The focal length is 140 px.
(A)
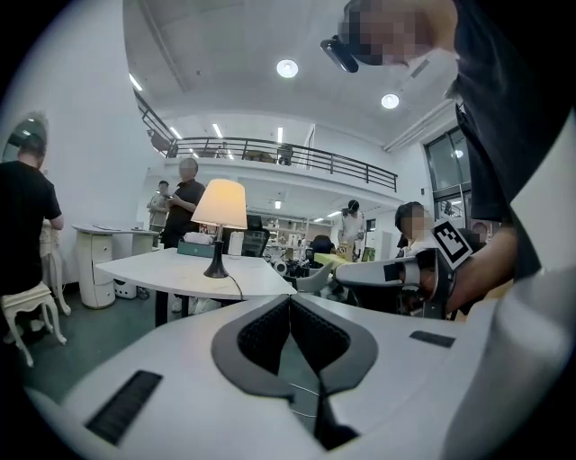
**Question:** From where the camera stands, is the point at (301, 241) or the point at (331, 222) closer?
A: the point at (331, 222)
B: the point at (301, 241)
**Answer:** B

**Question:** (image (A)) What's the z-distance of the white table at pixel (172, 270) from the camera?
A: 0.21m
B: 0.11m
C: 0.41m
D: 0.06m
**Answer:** C

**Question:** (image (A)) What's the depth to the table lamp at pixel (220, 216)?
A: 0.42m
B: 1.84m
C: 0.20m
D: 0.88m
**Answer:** A

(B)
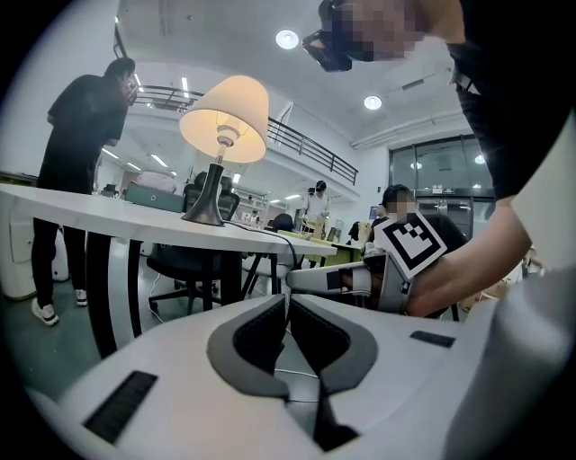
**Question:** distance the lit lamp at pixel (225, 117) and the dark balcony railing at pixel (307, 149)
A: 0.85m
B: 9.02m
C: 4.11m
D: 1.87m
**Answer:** C

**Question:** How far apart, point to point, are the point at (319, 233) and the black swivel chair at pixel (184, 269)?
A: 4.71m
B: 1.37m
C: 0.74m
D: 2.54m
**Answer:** B

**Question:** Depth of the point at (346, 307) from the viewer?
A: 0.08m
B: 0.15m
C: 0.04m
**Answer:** A

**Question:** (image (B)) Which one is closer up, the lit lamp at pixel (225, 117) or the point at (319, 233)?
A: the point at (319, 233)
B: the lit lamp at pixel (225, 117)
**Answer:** B

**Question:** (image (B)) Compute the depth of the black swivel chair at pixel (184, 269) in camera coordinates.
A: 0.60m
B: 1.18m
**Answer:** A

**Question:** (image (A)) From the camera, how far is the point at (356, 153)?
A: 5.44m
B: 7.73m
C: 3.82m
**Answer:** C

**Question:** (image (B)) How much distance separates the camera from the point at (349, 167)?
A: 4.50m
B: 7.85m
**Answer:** A

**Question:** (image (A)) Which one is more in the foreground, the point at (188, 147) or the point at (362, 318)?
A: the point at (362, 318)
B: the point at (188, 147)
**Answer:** A

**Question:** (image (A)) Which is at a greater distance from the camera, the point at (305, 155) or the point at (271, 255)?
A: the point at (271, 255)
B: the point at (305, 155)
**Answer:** B

